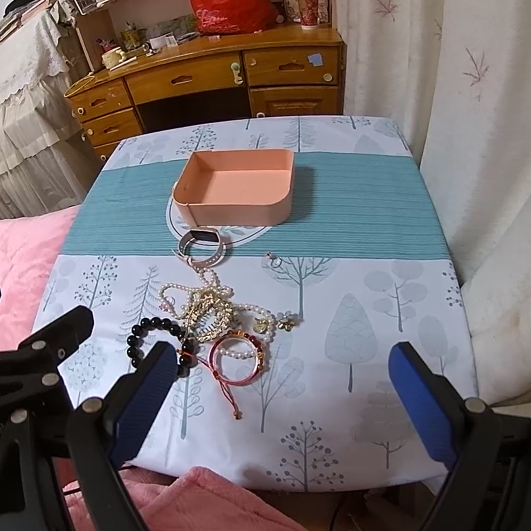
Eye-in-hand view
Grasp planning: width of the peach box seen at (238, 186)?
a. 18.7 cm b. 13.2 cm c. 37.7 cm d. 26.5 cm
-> a
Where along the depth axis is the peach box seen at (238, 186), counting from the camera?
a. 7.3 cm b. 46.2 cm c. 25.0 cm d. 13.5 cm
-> b
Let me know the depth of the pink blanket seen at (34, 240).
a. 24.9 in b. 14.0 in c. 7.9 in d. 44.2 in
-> a
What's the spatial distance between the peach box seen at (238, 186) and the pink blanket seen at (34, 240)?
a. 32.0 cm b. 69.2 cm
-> b
